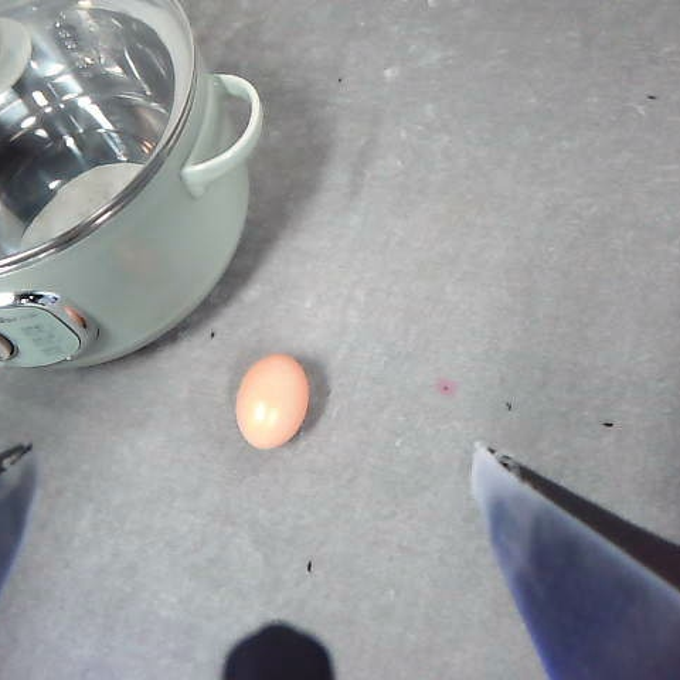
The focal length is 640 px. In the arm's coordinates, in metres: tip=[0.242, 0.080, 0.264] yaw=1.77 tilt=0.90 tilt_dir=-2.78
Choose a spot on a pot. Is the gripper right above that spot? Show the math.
Pot: pixel (34, 162)
Spot straight below the gripper: (355, 607)
Error right in the picture ≈ -0.214 m
Error up in the picture ≈ 0.296 m
Picture right, in the arm's axes = (cos(yaw), sin(yaw)) = (cos(1.77), sin(1.77)) = (-0.198, 0.980)
Picture up, in the arm's axes = (-sin(yaw), cos(yaw)) = (-0.980, -0.198)
Move = error right × picture right + error up × picture up = -0.214 × (-0.198, 0.980) + 0.296 × (-0.980, -0.198) = (-0.248, -0.268) m
Target = tip + move = (0.242, 0.080) + (-0.248, -0.268) = (-0.006, -0.188) m
Length of the move = √((-0.248)² + (-0.268)²) = 0.365 m
Lined up (within 0.02 m)? 0.365 ≥ 0.02, so no
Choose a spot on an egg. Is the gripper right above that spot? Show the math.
Egg: pixel (274, 395)
Spot straight below the gripper: (355, 607)
Error right in the picture ≈ -0.038 m
Error up in the picture ≈ 0.110 m
Picture right, in the arm's axes = (cos(yaw), sin(yaw)) = (cos(1.77), sin(1.77)) = (-0.198, 0.980)
Picture up, in the arm's axes = (-sin(yaw), cos(yaw)) = (-0.980, -0.198)
Move = error right × picture right + error up × picture up = -0.038 × (-0.198, 0.980) + 0.110 × (-0.980, -0.198) = (-0.100, -0.059) m
Target = tip + move = (0.242, 0.080) + (-0.100, -0.059) = (0.142, 0.021) m
Length of the move = √((-0.100)² + (-0.059)²) = 0.116 m
Lined up (within 0.02 m)? 0.116 ≥ 0.02, so no
